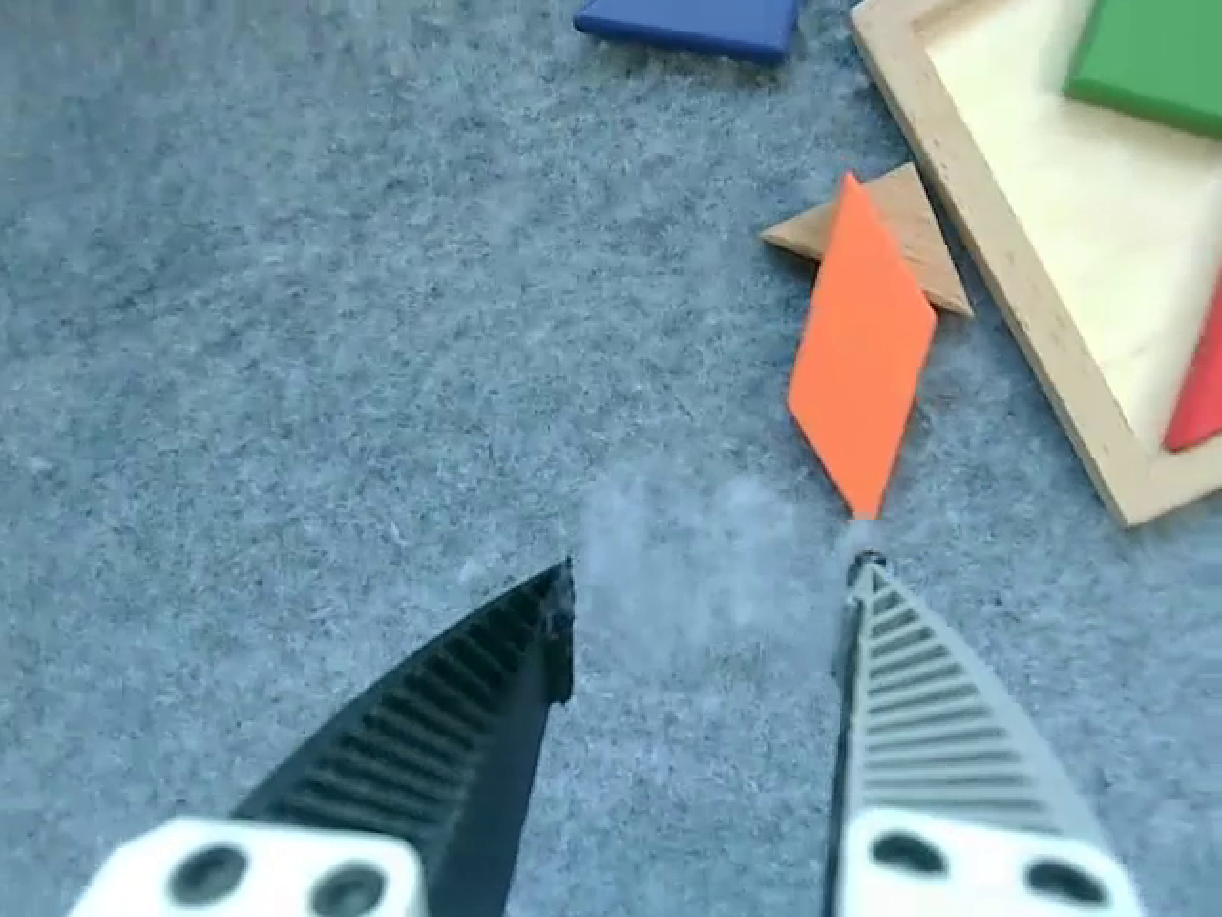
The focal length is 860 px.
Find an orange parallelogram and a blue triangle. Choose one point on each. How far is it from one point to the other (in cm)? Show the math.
Orange parallelogram: at (871, 319), depth ≈ 16.9 cm
Blue triangle: at (732, 33), depth ≈ 17.8 cm
Gap in the image plane ≈ 6.6 cm
Depth gap = 17.8 - 16.9 = 0.9 cm
Distance = sqrt(gap in the image plane^2 + depth gap^2) = sqrt(6.6^2 + 0.9^2) = 6.7 cm
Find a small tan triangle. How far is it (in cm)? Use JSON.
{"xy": [902, 199], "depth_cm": 17.6}
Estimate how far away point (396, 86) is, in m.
0.200
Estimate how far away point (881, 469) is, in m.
0.176
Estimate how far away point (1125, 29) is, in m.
0.164
